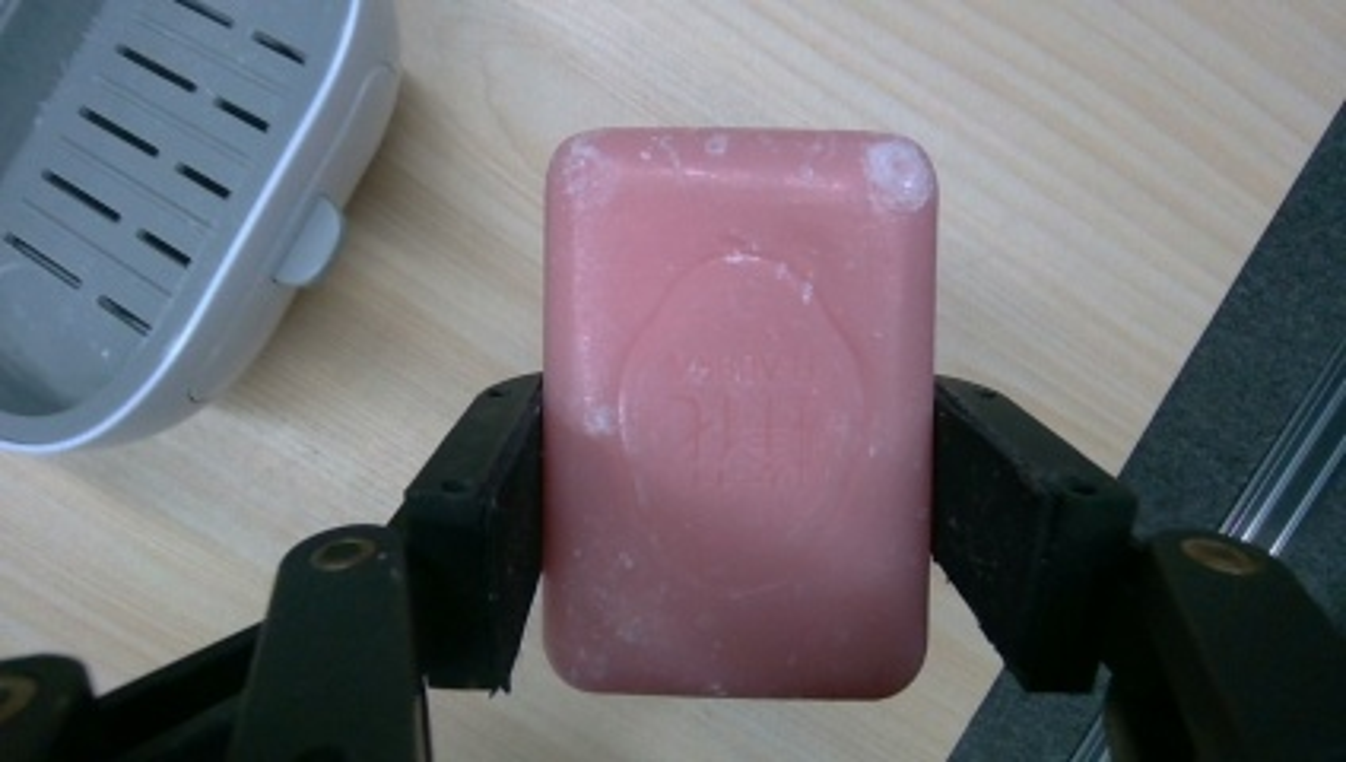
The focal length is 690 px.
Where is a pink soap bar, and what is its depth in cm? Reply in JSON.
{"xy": [741, 366], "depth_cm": 8.7}
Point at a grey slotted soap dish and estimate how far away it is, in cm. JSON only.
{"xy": [198, 109], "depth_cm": 15.0}
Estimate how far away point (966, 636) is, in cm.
19.7
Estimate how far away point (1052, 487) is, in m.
0.07
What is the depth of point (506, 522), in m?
0.07
